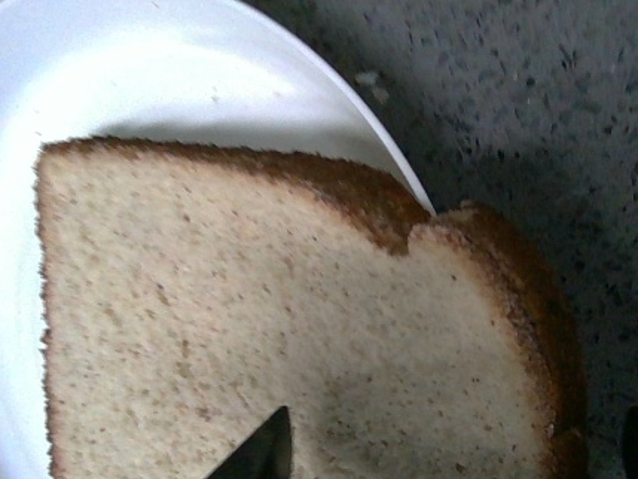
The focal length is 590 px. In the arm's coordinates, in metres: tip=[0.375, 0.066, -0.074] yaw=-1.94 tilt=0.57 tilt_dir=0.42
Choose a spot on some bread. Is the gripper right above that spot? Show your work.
Bread: pixel (226, 286)
Going straight down, the gripper lands at: (444, 423)
Error right in the picture ≈ -0.046 m
Error up in the picture ≈ 0.020 m
Picture right, in the arm's axes = (cos(yaw), sin(yaw)) = (cos(-1.94), sin(-1.94)) = (-0.361, -0.933)
Picture up, in the arm's axes = (-sin(yaw), cos(yaw)) = (0.933, -0.361)
Move = error right × picture right + error up × picture up = -0.046 × (-0.361, -0.933) + 0.020 × (0.933, -0.361) = (0.035, 0.036) m
Goal = tip + move = (0.375, 0.066) + (0.035, 0.036) = (0.410, 0.102) m
Distance to move = √(0.035² + 0.036²) = 0.050 m
Lined up (within 0.02 m)? 0.050 ≥ 0.02, so no
